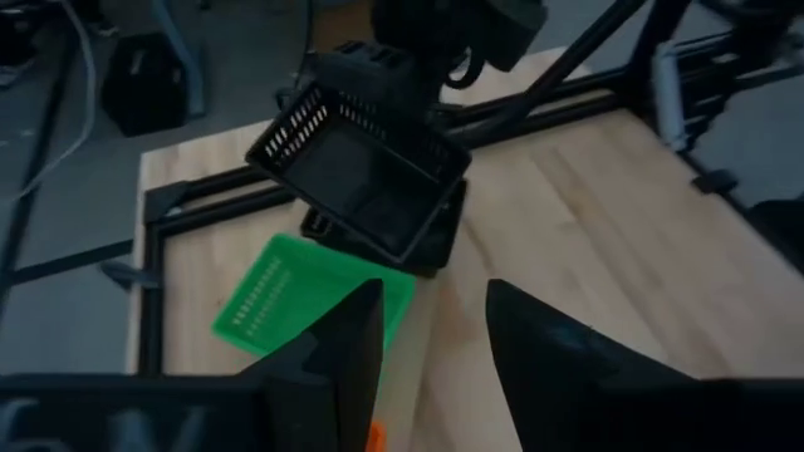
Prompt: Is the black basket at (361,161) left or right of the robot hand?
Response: left

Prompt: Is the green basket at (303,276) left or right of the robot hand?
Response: left

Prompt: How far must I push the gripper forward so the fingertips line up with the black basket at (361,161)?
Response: approx. 24.8 cm

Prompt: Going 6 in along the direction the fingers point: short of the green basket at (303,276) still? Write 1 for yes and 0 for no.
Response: 1

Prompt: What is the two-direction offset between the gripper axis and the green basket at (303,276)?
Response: 11.9 cm to the left / 13.8 cm down

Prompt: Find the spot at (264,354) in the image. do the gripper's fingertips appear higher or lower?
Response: higher

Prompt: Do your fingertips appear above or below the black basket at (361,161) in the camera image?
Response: below

